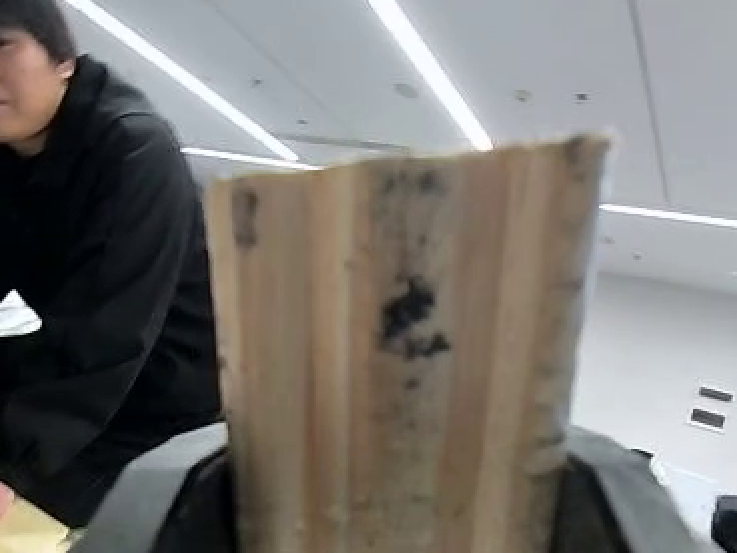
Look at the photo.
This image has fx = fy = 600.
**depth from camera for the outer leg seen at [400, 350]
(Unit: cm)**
7.0 cm

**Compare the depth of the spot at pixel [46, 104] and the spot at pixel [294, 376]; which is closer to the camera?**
The spot at pixel [294, 376]

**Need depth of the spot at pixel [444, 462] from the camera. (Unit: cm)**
7.1 cm

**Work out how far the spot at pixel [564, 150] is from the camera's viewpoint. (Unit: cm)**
6.7 cm

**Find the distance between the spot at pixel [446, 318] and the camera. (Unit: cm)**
6.9 cm

